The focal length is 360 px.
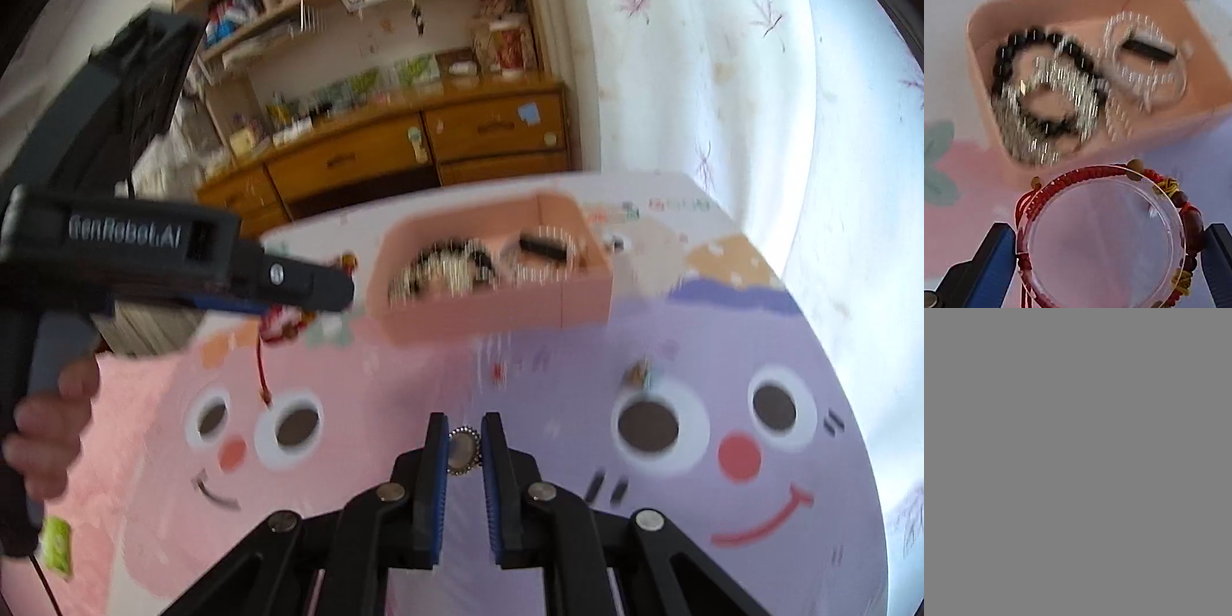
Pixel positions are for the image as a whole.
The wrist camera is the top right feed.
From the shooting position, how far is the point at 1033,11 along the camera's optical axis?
0.258 m

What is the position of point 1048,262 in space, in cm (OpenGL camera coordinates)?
(-1.0, -3.7, -11.9)

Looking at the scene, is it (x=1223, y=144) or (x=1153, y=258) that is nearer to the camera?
(x=1153, y=258)

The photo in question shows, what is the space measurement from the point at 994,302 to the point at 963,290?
0.052ft

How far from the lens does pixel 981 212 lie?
0.225 m

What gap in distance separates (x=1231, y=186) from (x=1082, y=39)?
0.172 meters

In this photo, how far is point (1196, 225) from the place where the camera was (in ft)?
0.387

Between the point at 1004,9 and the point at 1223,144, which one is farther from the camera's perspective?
the point at 1223,144

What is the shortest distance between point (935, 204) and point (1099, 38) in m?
0.185

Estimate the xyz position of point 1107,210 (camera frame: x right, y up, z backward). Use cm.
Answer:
(1.0, -2.0, -12.5)

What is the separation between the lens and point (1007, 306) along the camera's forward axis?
0.679 feet

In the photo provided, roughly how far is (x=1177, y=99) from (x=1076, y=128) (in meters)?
0.094

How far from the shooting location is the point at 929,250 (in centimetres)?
20.8

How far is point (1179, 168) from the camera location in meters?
0.268

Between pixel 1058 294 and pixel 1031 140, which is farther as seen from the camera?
pixel 1031 140

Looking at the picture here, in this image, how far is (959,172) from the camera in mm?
230

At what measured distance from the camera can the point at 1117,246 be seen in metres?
0.121
